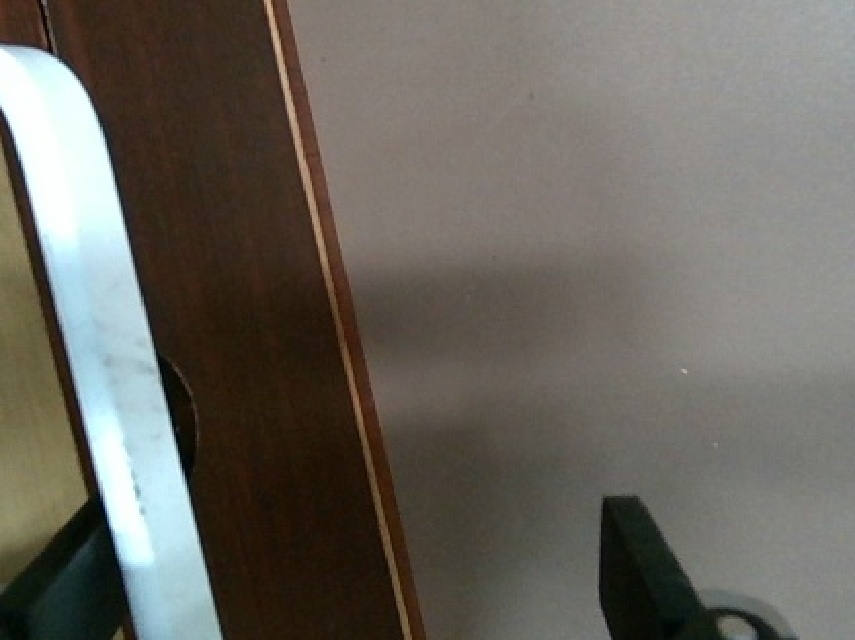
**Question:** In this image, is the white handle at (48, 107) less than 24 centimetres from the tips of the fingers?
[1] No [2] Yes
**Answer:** 2

